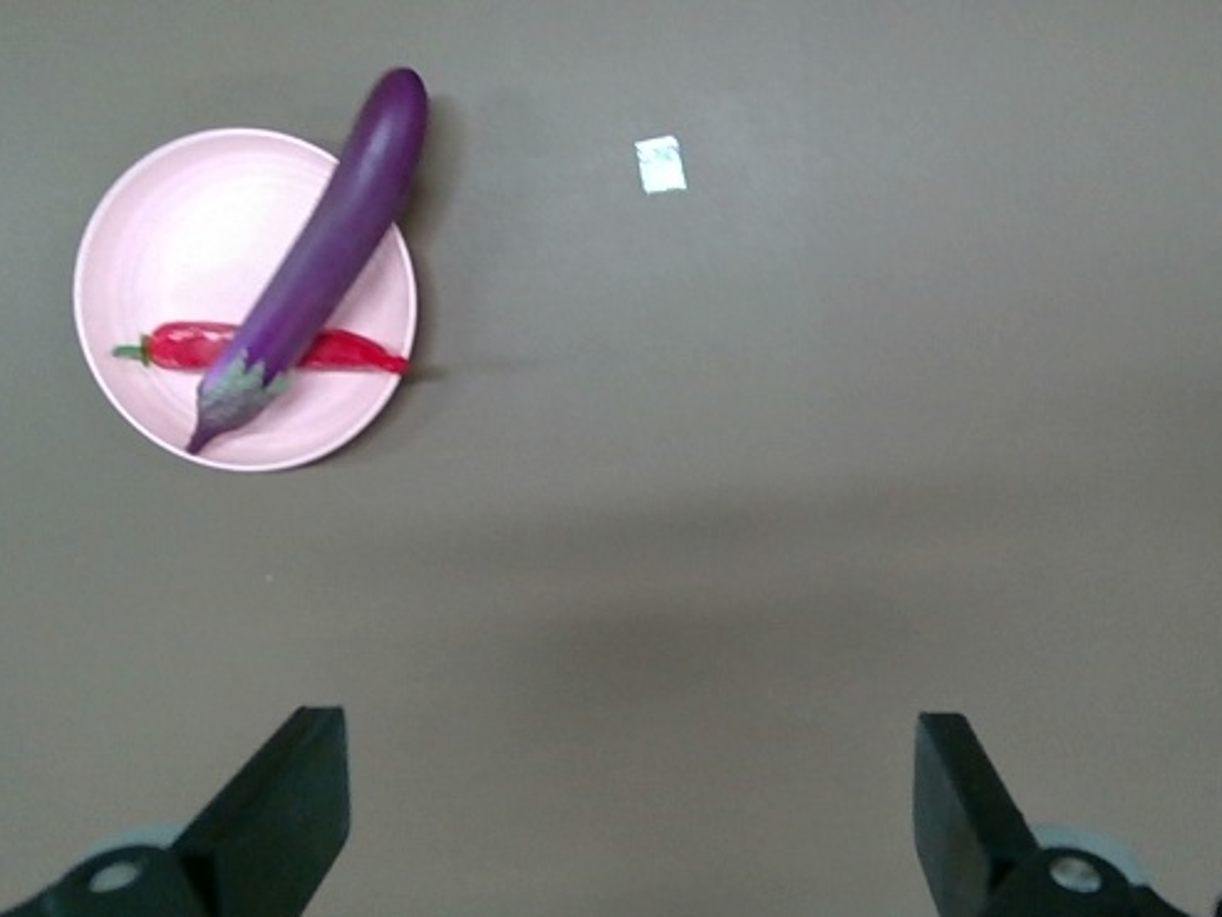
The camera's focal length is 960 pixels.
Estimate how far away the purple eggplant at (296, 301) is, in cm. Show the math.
Real size ≈ 23.2 cm
Edge pixels: (217, 437), (423, 86)
Apparent size = √((423 − 217)² + (437 − 86)²) = 407 px
Distance from the camera = focal length × real size / apparent size = 960 × 23.2 / 407 = 54.7 cm
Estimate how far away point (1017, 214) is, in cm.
57.3
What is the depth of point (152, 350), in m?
0.541
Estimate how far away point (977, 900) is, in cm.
11.4
